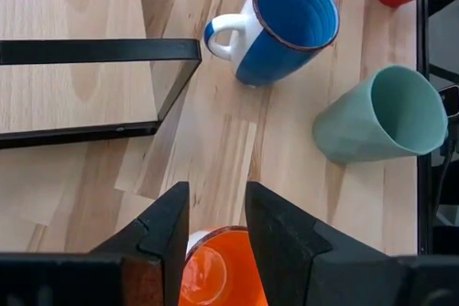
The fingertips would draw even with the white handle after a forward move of 198 millimetres.
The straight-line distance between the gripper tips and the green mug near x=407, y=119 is 304 millimetres.
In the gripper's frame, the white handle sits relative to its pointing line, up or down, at 68 millimetres up.
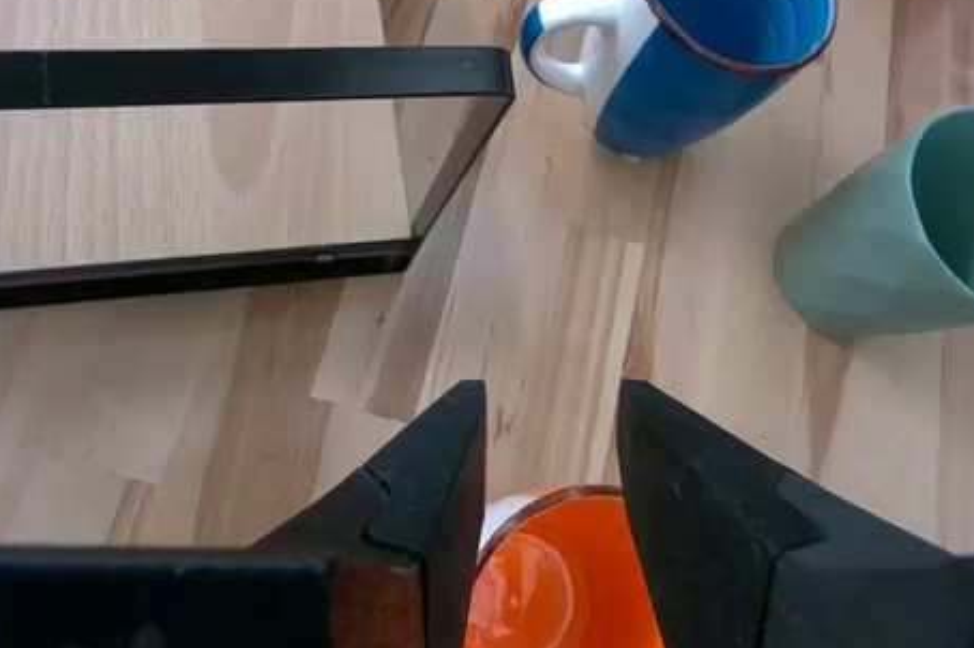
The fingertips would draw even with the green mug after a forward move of 156 millimetres.
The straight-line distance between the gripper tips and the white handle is 210 millimetres.
